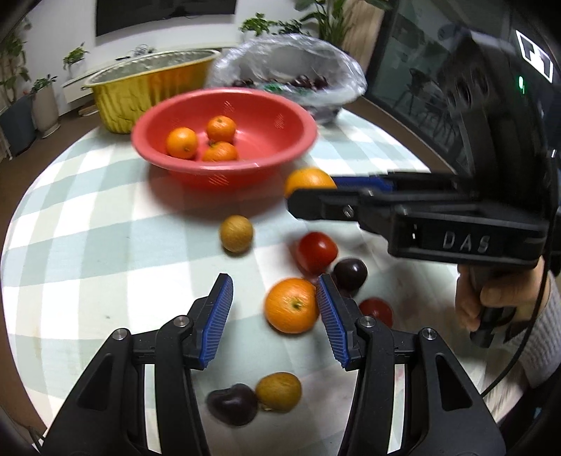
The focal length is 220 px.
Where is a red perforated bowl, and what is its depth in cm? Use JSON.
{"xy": [275, 132], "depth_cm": 26.5}
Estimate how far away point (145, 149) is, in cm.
15.3
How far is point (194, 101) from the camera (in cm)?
24.3
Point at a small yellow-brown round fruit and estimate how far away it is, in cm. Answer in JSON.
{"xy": [236, 230], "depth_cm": 15.9}
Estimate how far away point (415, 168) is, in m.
0.324
